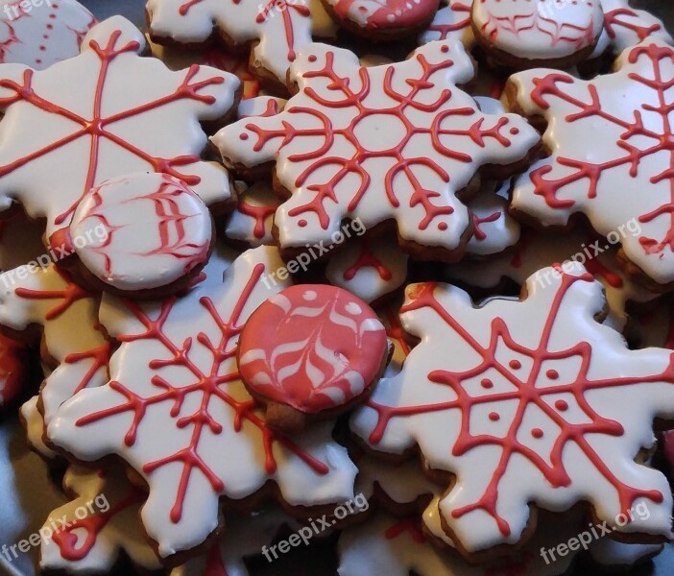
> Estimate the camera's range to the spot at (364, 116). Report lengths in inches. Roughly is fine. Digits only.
14
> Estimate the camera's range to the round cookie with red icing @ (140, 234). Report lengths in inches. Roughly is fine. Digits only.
13
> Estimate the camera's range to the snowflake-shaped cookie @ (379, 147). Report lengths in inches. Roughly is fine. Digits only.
13
